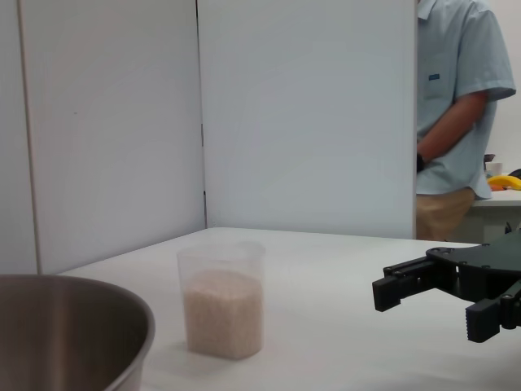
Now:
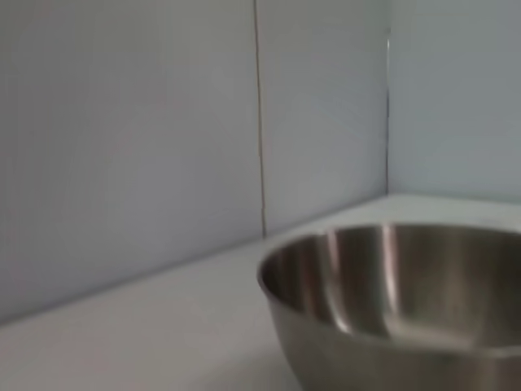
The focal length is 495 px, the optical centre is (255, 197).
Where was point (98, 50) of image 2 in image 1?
out of view
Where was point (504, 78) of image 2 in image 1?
[305, 98]
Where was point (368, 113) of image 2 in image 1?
[178, 130]
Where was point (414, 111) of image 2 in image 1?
[227, 130]
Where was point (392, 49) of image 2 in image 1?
[204, 66]
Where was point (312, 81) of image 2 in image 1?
[103, 88]
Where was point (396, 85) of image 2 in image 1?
[209, 104]
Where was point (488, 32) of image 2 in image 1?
[289, 53]
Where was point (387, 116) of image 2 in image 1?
[202, 134]
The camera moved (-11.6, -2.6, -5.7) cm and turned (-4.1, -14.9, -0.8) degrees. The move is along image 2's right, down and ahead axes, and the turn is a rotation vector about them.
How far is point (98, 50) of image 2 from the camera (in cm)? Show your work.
In image 1: out of view, so can't triangulate
Depth by eye ≈ 51.9 cm
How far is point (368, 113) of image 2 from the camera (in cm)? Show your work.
In image 1: (178, 130)
Lens distortion: small
Corrected for the turn = (178, 130) rotated by (4.1, 14.9, 0.8) degrees = (309, 94)
Parallax in x = 309 - 368 = -59 px
Pixels from centre = 309 - 255 = 54 px
Depth = (focal length · move right - pixels from centre · move ahead) / parallax = (495 · (-11.6) - 54 · (-5.7)) / (-59) = (-5742 - (-307.8)) / (-59) = -5434.2 / (-59) = 92.1 cm
